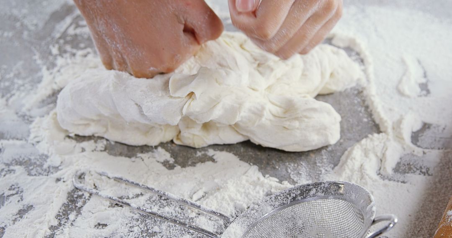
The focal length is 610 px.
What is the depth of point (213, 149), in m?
0.678
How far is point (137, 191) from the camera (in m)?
0.633
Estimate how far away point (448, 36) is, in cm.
81.8
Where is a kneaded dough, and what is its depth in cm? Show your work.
Pixel: (214, 100)
Edge pixels: (56, 108), (359, 77)
Apparent size = √((359 − 56)² + (108 − 77)²) = 305 px
Actual size ≈ 33.0 cm
Distance from the camera = focal length × actual size / apparent size = 610 × 33.0 / 305 = 66.0 cm
